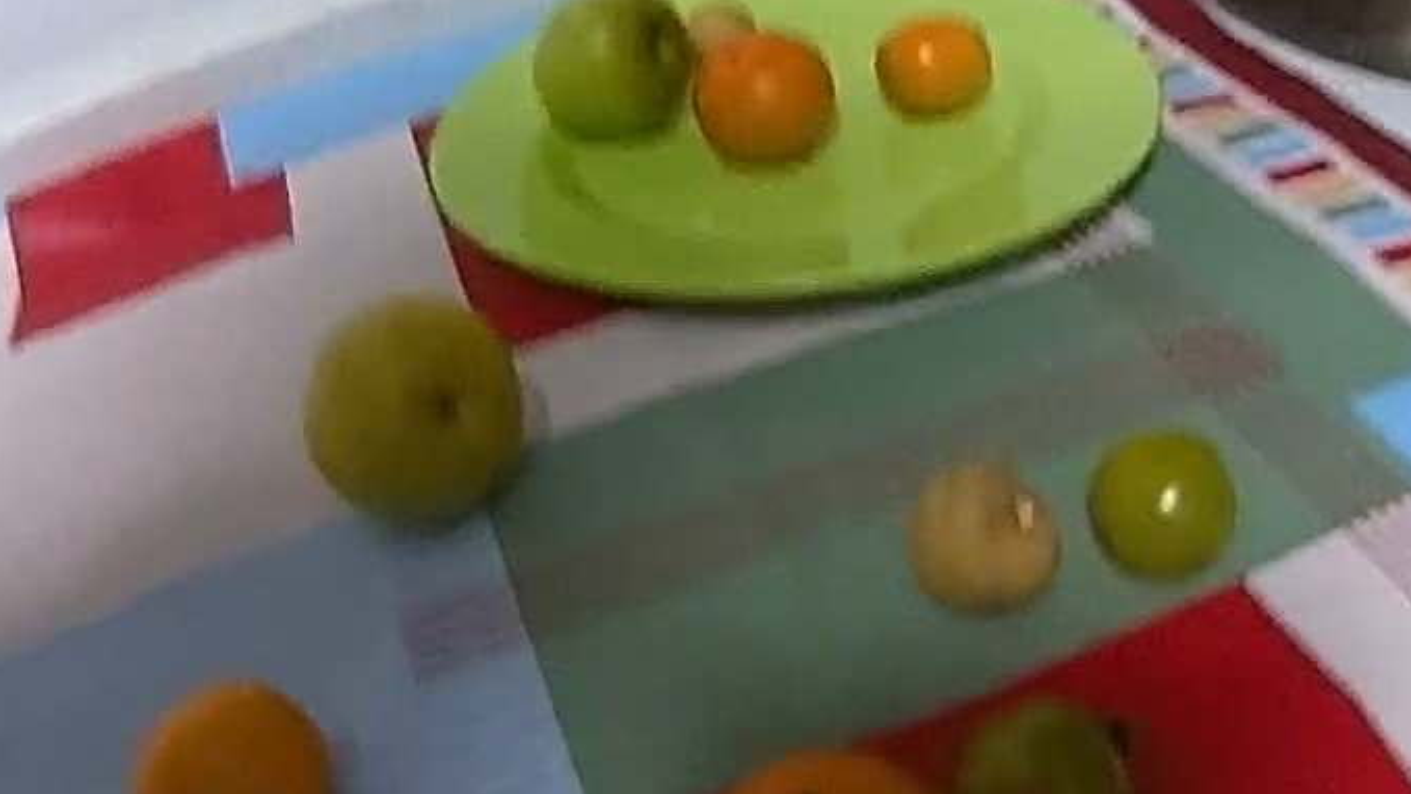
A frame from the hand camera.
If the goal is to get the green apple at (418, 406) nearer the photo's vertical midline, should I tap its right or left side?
Left
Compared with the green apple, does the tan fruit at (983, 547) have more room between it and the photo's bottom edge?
No
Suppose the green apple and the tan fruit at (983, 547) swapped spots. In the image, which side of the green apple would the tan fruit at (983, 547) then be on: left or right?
Left
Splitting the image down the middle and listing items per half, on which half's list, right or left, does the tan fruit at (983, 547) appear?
Right
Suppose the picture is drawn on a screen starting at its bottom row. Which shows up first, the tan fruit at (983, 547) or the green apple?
The tan fruit
